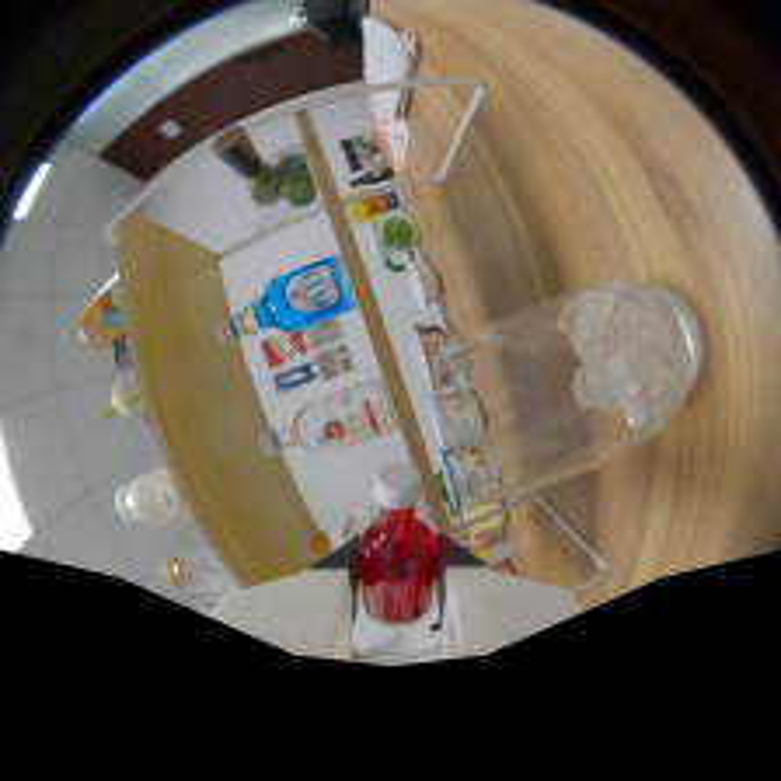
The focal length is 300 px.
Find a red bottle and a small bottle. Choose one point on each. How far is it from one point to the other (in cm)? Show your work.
Red bottle: at (395, 566), depth ≈ 9.2 cm
Small bottle: at (360, 413), depth ≈ 18.7 cm
Offset in the image plane ≈ 5.1 cm
Depth offset = 18.7 - 9.2 = 9.5 cm
Total distance = √(offset in the image plane² + depth offset²) = √(5.1² + 9.5²) = 10.8 cm
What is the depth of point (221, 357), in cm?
29.0
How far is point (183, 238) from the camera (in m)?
0.241
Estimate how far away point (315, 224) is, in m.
1.841
